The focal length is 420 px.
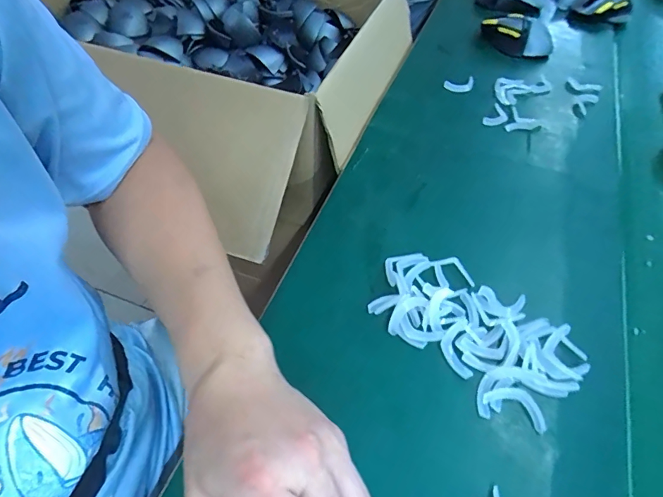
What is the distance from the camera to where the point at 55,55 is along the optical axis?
25.4 centimetres

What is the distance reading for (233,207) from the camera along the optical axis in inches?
17.89

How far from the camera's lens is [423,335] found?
35.9 cm

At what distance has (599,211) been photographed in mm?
446

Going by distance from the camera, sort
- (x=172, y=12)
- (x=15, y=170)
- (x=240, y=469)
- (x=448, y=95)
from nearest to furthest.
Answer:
(x=240, y=469)
(x=15, y=170)
(x=448, y=95)
(x=172, y=12)

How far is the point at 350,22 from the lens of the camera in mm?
678

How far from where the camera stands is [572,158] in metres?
0.503

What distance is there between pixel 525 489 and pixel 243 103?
41.3 cm

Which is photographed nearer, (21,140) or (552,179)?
(21,140)

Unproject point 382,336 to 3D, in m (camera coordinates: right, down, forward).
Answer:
(0.044, 0.076, 0.365)

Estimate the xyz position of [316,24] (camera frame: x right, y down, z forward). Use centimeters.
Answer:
(-2.3, -35.8, 67.9)

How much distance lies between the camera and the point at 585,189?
462mm

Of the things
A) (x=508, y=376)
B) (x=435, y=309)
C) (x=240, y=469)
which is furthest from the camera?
(x=435, y=309)

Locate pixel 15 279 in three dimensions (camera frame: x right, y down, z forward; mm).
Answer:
(-166, 16, 223)

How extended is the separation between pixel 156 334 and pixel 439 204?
1.111ft

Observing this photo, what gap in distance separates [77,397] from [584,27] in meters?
0.885

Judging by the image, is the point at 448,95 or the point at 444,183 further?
the point at 448,95

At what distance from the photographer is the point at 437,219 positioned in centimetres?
44.6

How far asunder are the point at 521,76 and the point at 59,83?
0.568 meters

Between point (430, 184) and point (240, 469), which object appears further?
point (430, 184)

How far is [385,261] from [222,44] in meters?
0.471

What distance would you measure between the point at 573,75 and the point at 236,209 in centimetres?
52.3

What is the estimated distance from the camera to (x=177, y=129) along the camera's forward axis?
0.451m
